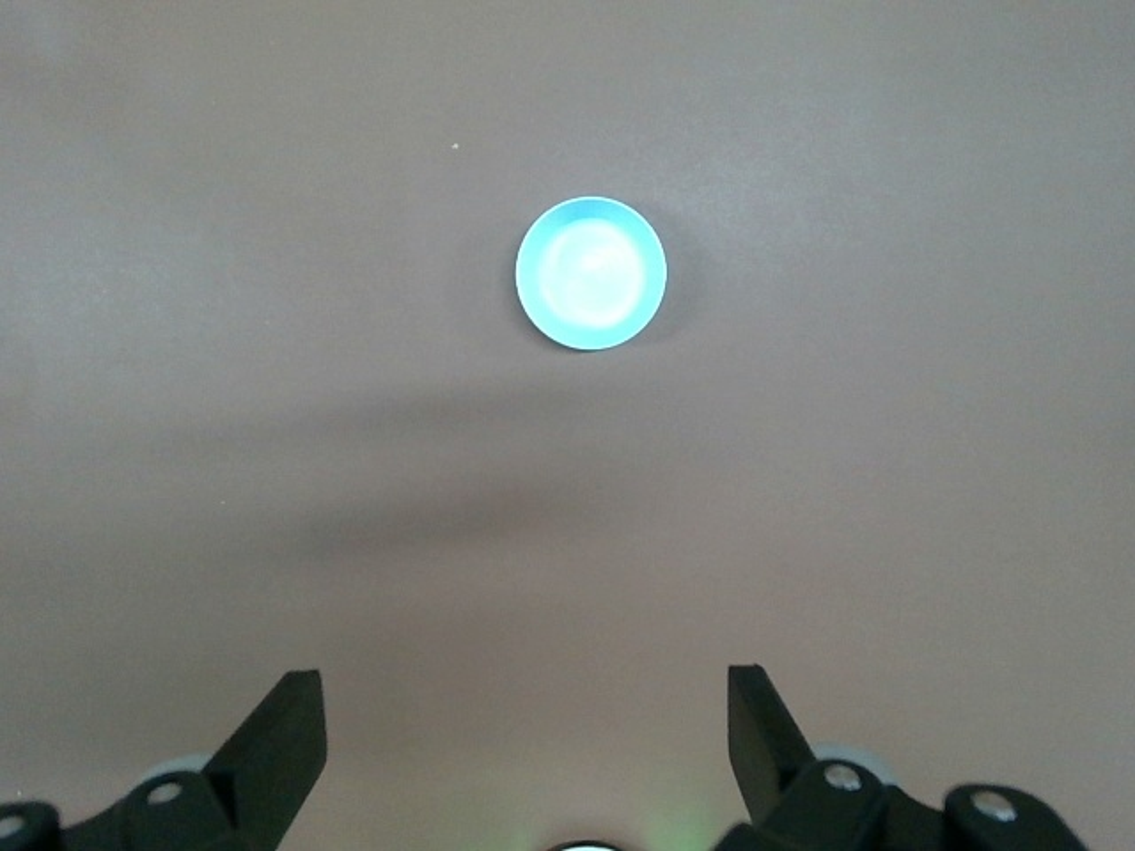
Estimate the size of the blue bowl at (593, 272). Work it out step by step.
Physical size: about 12.4 cm
Opposite edges: (591, 197), (591, 350)
Apparent size = 350 - 197 = 153 px
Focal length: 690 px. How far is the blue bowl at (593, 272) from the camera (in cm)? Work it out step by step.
Depth = focal length * physical size / apparent size = 690 * 12.4 / 153 = 55.9 cm
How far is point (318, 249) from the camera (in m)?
0.594
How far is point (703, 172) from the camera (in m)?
0.568
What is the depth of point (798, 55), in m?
0.547
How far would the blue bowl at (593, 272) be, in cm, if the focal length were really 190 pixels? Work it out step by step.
Depth = focal length * physical size / apparent size = 190 * 12.4 / 153 = 15.4 cm
